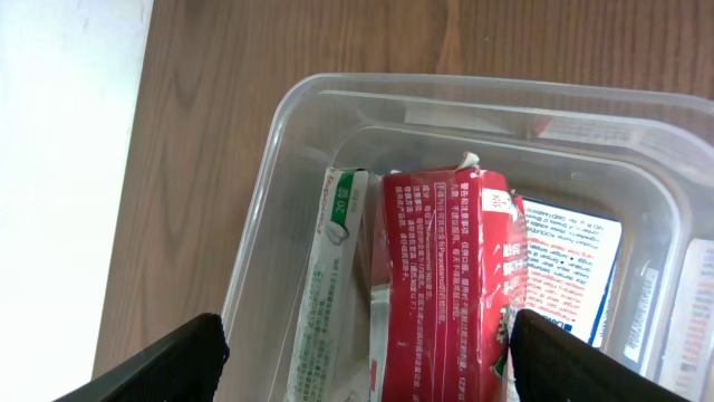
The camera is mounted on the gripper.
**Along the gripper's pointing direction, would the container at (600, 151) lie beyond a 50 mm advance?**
yes

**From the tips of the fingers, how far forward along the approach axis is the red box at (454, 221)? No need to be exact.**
16 mm

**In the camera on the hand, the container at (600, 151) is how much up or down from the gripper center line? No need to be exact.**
up: 21 mm

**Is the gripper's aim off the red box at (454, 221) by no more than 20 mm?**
no

